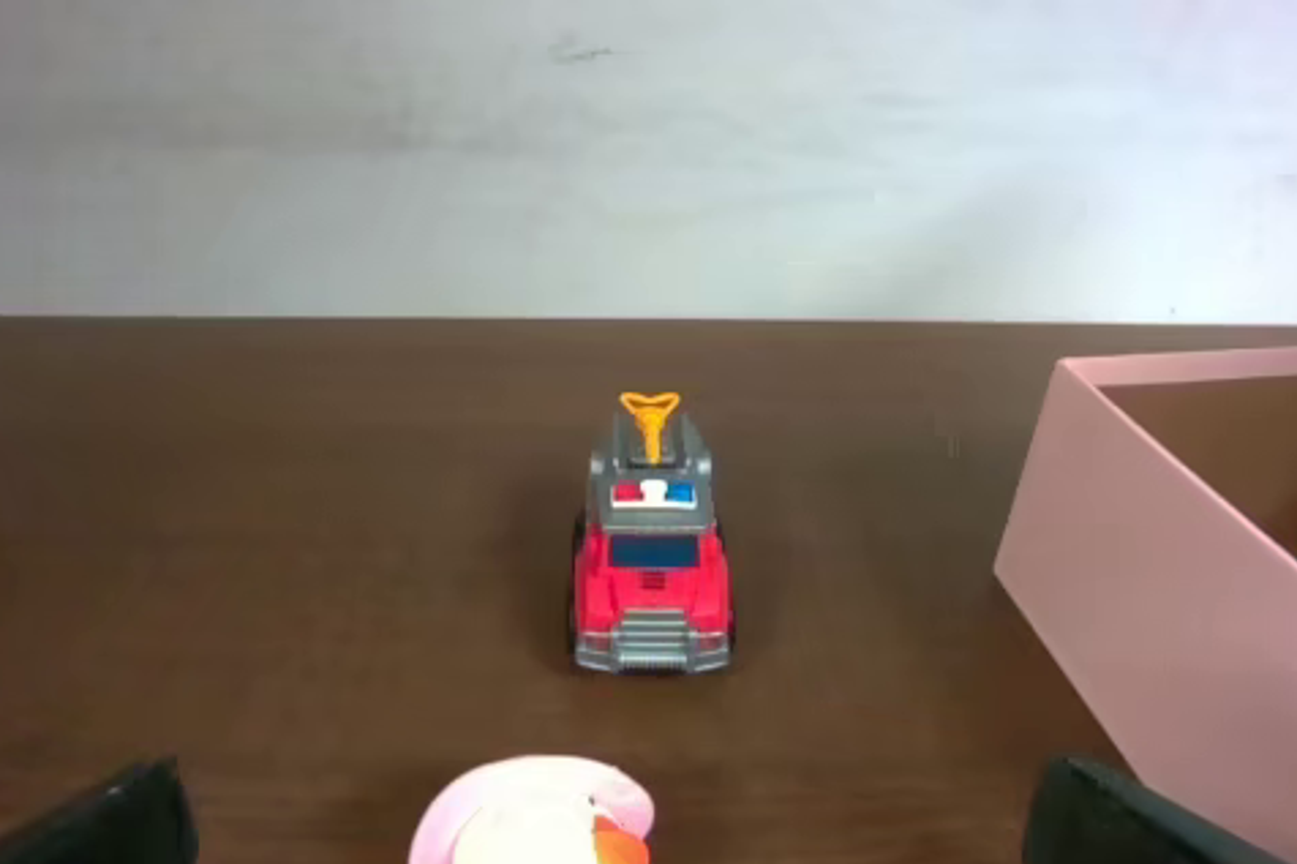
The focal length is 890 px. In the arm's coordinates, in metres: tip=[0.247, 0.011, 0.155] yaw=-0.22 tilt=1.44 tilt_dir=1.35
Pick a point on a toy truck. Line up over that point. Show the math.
Toy truck: pixel (652, 600)
Where the gripper would land: below the image
Error right in the image ≈ 0.013 m
Error up in the image ≈ 0.187 m
Image right, in the arm's axes = (cos(yaw), sin(yaw)) = (cos(-0.22), sin(-0.22)) = (0.976, -0.218)
Image up, in the arm's axes = (-sin(yaw), cos(yaw)) = (0.218, 0.976)
Move = error right × image right + error up × image up = 0.013 × (0.976, -0.218) + 0.187 × (0.218, 0.976) = (0.053, 0.180) m
New position = tip + move = (0.247, 0.011) + (0.053, 0.180) = (0.300, 0.191) m
Length of the move = √(0.053² + 0.180²) = 0.188 m
Lined up already (within 0.02 m)? 0.188 ≥ 0.02, so no
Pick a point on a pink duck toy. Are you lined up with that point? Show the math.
Pink duck toy: pixel (532, 854)
Where the gripper would land: below the image
Error right in the image ≈ -0.021 m
Error up in the image ≈ 0.078 m
Image right, in the arm's axes = (cos(yaw), sin(yaw)) = (cos(-0.22), sin(-0.22)) = (0.976, -0.218)
Image up, in the arm's axes = (-sin(yaw), cos(yaw)) = (0.218, 0.976)
Move = error right × image right + error up × image up = -0.021 × (0.976, -0.218) + 0.078 × (0.218, 0.976) = (-0.003, 0.081) m
New position = tip + move = (0.247, 0.011) + (-0.003, 0.081) = (0.244, 0.092) m
Length of the move = √((-0.003)² + 0.081²) = 0.081 m
Lined up (within 0.02 m)? 0.081 ≥ 0.02, so no
